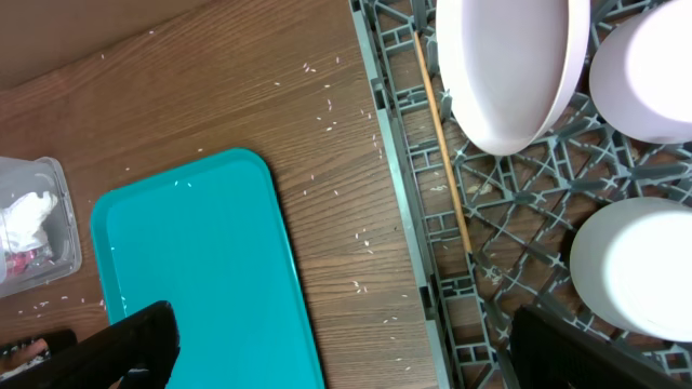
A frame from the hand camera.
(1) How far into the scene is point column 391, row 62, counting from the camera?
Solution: 40.2 centimeters
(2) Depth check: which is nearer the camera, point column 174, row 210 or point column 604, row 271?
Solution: Point column 604, row 271
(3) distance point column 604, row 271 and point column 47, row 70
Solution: 78.3 centimeters
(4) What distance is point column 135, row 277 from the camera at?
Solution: 50.7 centimeters
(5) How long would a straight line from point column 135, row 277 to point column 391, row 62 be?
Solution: 46.2 centimeters
